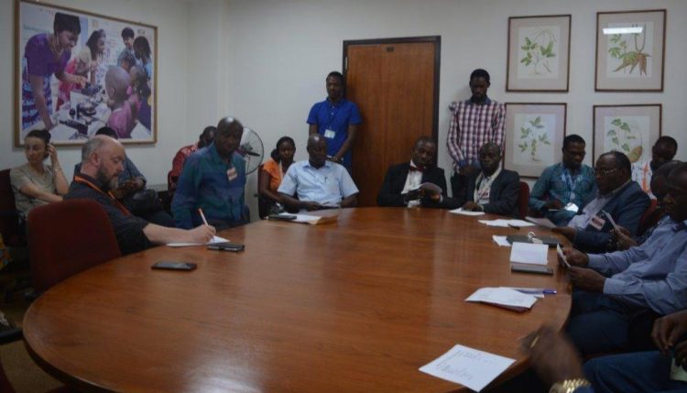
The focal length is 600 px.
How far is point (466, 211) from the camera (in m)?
4.186
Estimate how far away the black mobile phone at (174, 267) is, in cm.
222.5
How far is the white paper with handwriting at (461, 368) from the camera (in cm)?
137.2
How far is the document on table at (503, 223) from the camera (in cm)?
366.6
